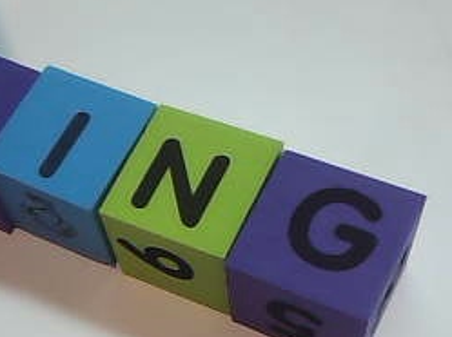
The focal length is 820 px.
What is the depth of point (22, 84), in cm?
32.5
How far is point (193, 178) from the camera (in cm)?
29.2
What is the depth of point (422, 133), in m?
0.342
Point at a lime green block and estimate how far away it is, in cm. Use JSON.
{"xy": [182, 198], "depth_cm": 29.0}
